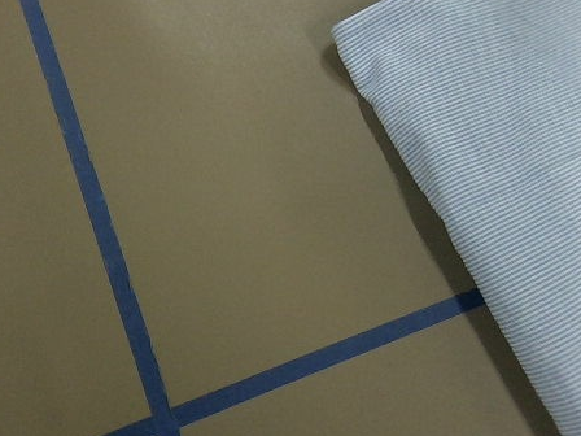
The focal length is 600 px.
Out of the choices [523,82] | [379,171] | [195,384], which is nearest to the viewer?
[195,384]

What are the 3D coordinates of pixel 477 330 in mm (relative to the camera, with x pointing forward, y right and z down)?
(332, 101, 61)

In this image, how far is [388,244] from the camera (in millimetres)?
334

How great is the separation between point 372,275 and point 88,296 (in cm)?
14.7

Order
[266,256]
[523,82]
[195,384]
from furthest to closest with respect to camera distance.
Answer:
1. [523,82]
2. [266,256]
3. [195,384]

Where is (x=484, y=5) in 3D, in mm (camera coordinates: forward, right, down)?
(397, 125, -137)

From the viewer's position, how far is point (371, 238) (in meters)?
0.33

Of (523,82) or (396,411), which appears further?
(523,82)

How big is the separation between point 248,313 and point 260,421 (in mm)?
52

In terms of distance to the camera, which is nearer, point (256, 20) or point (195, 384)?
point (195, 384)

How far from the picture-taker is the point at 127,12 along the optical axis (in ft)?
1.11

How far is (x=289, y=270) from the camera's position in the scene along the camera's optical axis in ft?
1.04

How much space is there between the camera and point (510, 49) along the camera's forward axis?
0.39m

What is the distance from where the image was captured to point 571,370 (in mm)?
316

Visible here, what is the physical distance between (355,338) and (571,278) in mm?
123

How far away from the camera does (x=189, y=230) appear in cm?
31.0

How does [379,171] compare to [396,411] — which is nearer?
[396,411]

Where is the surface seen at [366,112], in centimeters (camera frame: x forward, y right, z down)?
(35.5, 4.4, -6.2)

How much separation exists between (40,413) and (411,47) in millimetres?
289

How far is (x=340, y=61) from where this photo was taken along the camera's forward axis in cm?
36.1

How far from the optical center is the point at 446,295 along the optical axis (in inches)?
13.15

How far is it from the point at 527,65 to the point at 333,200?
164 mm

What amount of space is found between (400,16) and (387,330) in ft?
0.63
